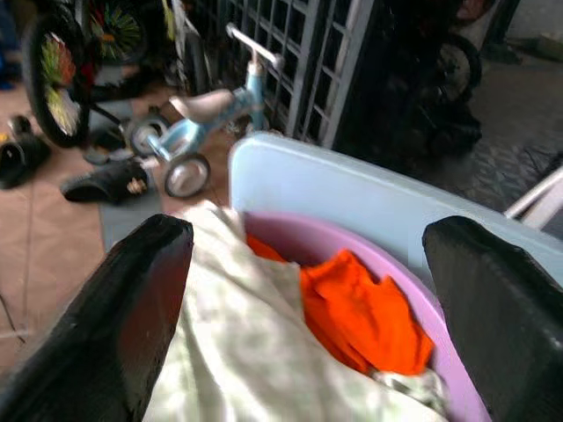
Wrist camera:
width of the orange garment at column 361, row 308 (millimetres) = 117
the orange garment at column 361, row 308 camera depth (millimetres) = 332
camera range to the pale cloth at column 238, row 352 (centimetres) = 26.7
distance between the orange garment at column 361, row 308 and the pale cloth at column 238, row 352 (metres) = 0.125
